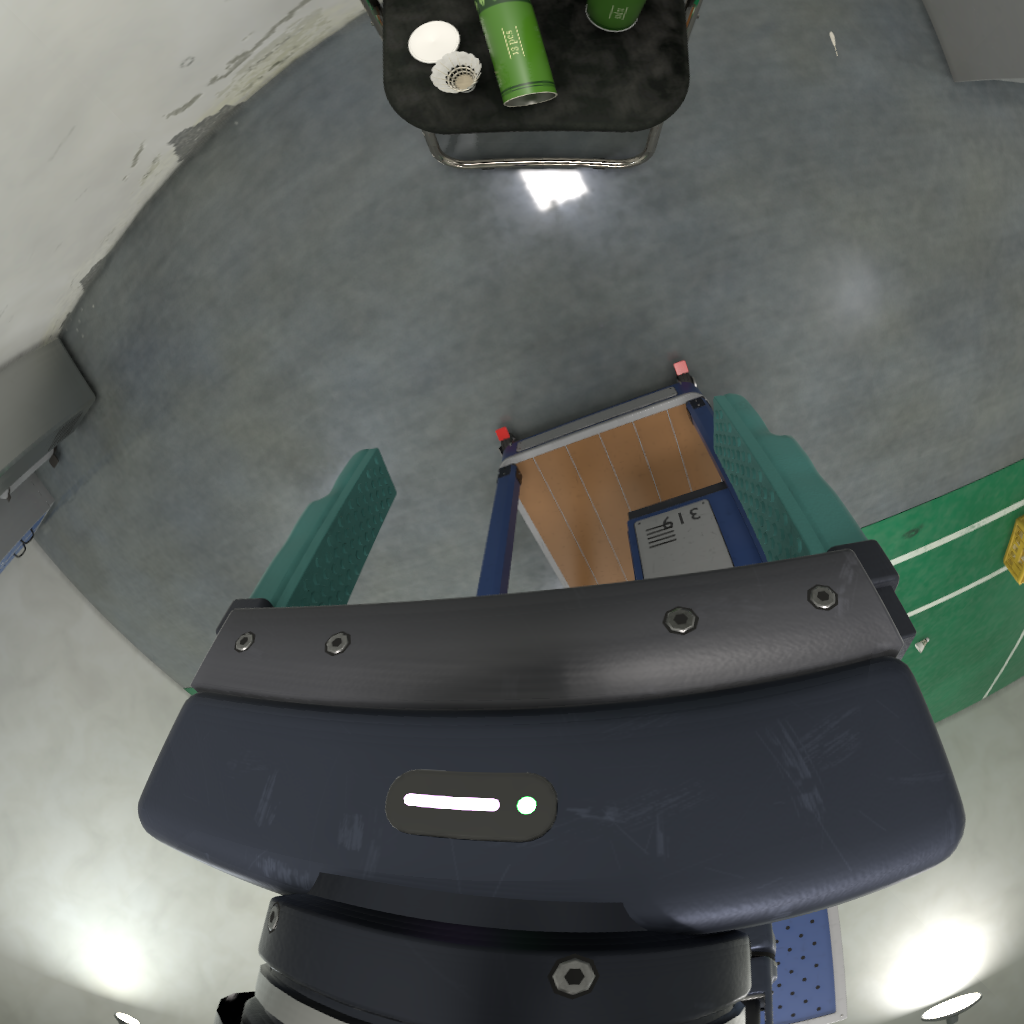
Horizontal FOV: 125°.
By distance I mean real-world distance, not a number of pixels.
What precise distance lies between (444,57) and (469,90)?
0.07 m

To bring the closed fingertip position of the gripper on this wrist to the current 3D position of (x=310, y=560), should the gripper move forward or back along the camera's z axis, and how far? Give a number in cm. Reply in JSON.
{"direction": "back", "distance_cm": 4.0}

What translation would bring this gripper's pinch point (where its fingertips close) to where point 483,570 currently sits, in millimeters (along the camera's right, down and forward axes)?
(-65, 133, 737)

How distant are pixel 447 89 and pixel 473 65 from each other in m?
0.05

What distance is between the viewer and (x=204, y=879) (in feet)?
6.95

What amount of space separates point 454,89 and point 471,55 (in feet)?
0.20

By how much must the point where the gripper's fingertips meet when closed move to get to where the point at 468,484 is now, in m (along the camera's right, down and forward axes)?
(-0.142, -0.062, 1.267)

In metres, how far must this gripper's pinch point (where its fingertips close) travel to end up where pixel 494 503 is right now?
0.91

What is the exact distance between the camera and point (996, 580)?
1479mm

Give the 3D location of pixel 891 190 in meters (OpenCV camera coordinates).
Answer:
(0.984, -0.833, 0.726)

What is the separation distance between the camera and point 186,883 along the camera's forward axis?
77.86 inches

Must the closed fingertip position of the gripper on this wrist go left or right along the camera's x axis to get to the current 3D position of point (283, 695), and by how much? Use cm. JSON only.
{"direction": "left", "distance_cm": 4.5}

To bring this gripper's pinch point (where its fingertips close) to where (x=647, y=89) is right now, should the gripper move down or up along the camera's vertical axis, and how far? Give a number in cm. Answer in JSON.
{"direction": "up", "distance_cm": 54.5}

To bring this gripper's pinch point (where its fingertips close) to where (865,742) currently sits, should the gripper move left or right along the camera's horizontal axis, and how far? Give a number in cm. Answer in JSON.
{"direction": "right", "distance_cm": 2.7}

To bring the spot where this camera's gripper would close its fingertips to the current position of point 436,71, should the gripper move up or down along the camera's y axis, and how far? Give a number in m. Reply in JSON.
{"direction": "up", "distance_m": 0.515}

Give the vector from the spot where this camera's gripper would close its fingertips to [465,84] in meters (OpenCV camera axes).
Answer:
(-0.071, -0.536, 0.281)

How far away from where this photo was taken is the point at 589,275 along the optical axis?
3.331ft

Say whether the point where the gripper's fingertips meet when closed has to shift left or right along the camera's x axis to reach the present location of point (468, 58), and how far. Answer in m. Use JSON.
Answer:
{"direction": "left", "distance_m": 0.063}

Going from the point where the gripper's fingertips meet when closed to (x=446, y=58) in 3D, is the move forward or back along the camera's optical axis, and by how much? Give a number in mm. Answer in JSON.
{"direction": "forward", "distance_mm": 225}

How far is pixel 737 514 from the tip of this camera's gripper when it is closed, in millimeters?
674
